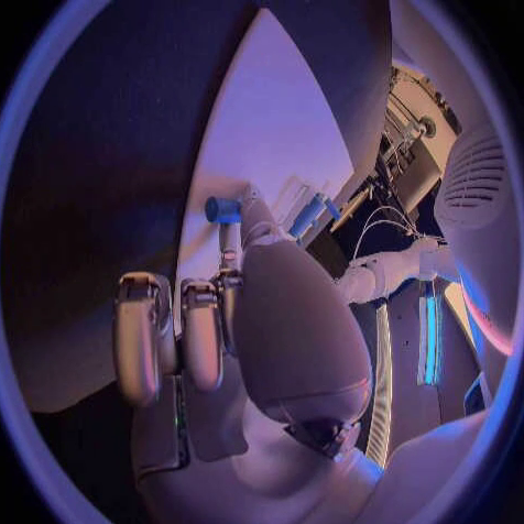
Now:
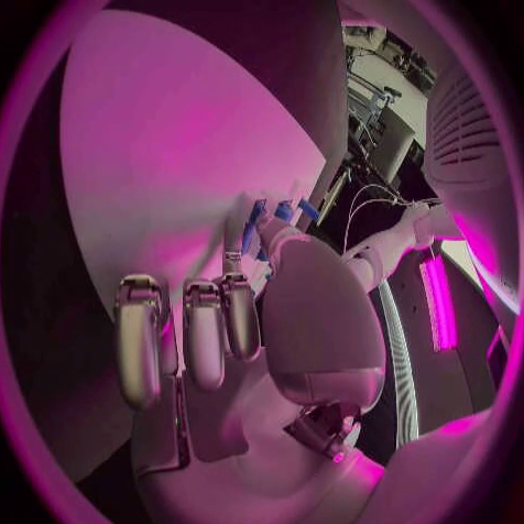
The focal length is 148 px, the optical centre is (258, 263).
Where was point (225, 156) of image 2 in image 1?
[295, 145]
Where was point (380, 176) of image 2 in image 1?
[399, 202]
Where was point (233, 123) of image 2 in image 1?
[306, 125]
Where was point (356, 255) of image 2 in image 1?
[363, 265]
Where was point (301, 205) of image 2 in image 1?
[326, 203]
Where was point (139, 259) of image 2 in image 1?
[223, 191]
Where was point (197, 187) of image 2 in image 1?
[274, 159]
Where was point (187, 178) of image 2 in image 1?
[272, 150]
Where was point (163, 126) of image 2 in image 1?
[274, 110]
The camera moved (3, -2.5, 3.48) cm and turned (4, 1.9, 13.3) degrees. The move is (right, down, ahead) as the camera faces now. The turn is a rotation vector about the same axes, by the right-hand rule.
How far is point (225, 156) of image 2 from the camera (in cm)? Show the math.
In image 1: (295, 145)
Lens distortion: too large to triangulate
Depth ≈ 8.2 cm
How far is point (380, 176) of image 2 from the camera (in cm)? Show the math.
In image 1: (399, 202)
Lens distortion: too large to triangulate
Depth ≈ 54.2 cm
